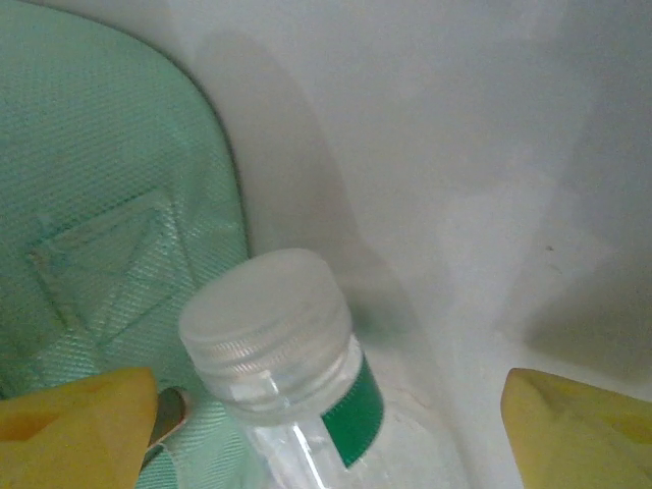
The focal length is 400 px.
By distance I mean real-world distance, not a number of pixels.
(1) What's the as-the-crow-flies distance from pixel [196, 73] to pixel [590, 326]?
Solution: From pixel [196, 73] to pixel [590, 326] it is 0.115 meters.
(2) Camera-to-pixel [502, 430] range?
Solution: The distance between the camera and pixel [502, 430] comes out to 0.115 meters.
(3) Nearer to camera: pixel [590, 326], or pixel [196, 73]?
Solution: Comparing how far pixel [590, 326] and pixel [196, 73] are from the camera, the nearer is pixel [590, 326].
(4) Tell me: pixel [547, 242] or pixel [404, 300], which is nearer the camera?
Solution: Of pixel [547, 242] and pixel [404, 300], the one in front from the camera's view is pixel [547, 242].
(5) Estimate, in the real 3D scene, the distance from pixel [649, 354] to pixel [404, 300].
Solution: Pixel [649, 354] and pixel [404, 300] sit about 0.053 meters from each other.
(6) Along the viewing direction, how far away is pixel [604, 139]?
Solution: The camera is separated from pixel [604, 139] by 0.065 meters.
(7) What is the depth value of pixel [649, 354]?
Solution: Pixel [649, 354] is at a depth of 0.079 meters.
